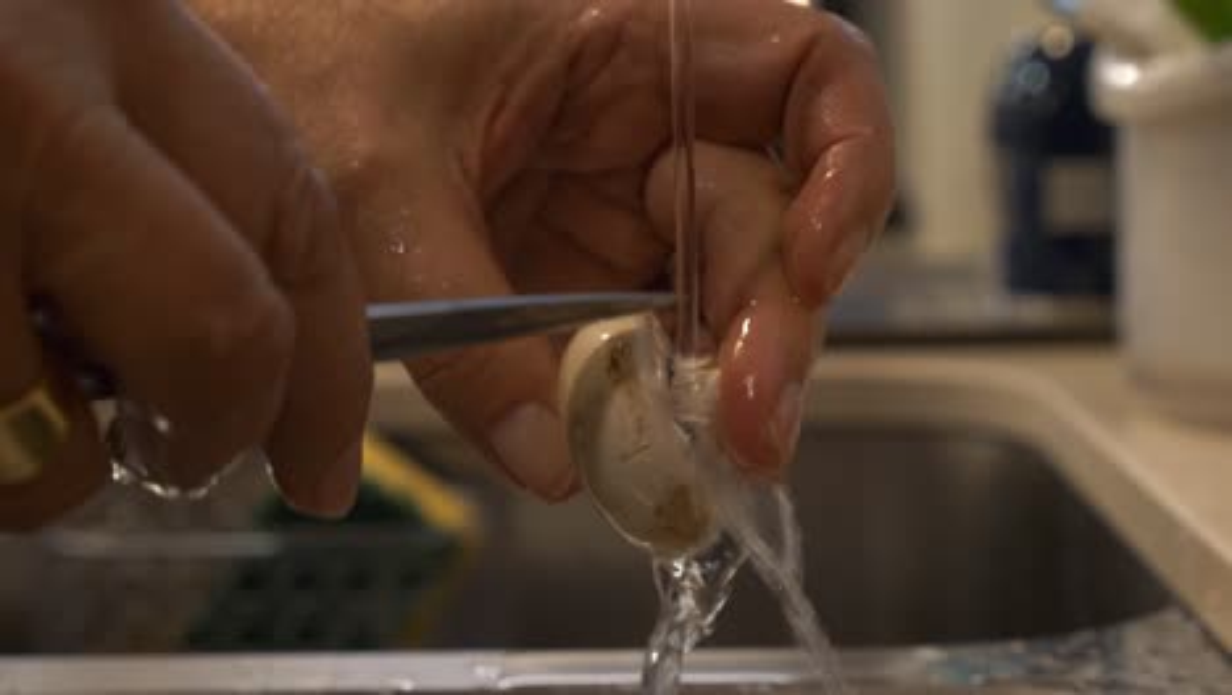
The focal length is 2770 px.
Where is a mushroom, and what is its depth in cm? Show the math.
Location: (635, 438)
Edge pixels: (596, 325), (675, 556)
Size in the image = sqrt((675 - 596)^2 + (556 - 325)^2) = 244 px
Physical size ≈ 4.2 cm
Distance = focal length * physical size / size in the image = 2770 * 4.2 / 244 = 47.7 cm
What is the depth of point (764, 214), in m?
0.50
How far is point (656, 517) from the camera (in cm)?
47.9
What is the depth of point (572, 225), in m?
0.55
